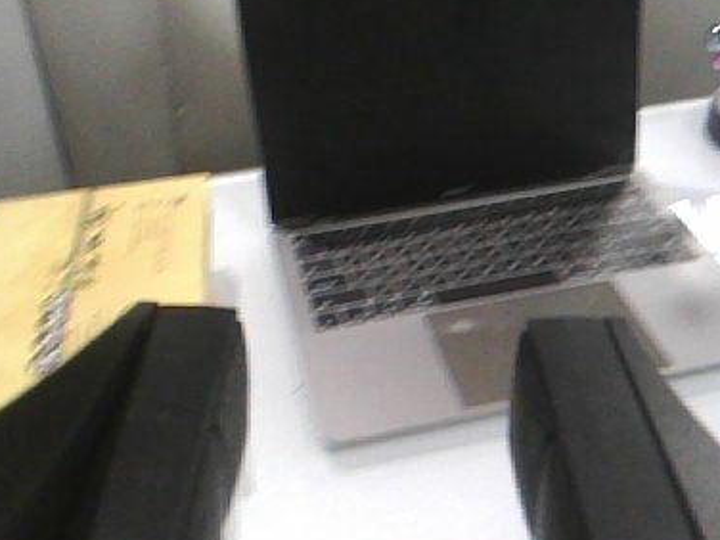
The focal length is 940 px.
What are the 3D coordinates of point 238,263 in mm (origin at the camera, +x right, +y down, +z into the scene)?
(-88, -5, 691)

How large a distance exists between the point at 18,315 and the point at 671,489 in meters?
0.530

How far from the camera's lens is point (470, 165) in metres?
0.717

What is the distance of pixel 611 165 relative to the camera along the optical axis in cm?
74.4

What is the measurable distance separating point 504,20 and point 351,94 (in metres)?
0.123

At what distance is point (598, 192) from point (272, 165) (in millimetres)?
253

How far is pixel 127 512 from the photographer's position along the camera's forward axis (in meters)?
0.085

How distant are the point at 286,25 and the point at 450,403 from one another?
0.891ft

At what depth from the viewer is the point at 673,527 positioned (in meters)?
0.081

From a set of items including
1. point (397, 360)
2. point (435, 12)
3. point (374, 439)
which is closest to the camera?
point (374, 439)

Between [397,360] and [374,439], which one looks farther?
[397,360]

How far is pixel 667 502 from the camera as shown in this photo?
0.275ft

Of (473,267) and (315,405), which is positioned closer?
(315,405)

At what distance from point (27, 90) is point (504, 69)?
53.5 cm

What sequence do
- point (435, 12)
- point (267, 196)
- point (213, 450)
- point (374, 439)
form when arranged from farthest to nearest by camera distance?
point (267, 196), point (435, 12), point (374, 439), point (213, 450)

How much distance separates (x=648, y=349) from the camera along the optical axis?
0.596 m

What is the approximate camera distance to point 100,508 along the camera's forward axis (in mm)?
86

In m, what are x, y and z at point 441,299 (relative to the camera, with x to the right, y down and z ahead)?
(0.055, 0.020, 0.640)

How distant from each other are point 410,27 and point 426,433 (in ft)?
0.910

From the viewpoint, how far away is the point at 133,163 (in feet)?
3.371

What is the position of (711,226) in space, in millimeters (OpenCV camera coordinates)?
(264, -32, 702)

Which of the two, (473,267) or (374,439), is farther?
(473,267)

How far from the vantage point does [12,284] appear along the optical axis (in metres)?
0.586
